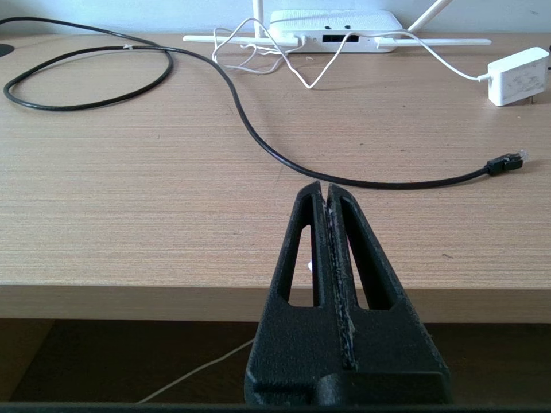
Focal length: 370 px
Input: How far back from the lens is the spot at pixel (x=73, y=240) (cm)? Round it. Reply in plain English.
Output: About 28 cm from the camera.
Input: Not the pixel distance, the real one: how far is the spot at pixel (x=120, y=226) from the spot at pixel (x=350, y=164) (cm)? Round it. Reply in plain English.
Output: Approximately 20 cm.
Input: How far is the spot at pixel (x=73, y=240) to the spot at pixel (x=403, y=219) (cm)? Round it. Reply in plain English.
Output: I'd say 24 cm.
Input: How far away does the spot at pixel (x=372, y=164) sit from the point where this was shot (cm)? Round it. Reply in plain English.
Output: 33 cm or so.
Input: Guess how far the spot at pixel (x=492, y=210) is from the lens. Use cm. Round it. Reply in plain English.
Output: 28 cm or so.
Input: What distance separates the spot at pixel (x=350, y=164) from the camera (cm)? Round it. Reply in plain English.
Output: Looks like 33 cm.
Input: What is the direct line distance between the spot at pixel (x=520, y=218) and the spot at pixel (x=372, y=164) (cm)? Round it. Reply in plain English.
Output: Estimated: 12 cm.
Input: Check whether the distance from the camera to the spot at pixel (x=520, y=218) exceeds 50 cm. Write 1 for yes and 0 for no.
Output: 0
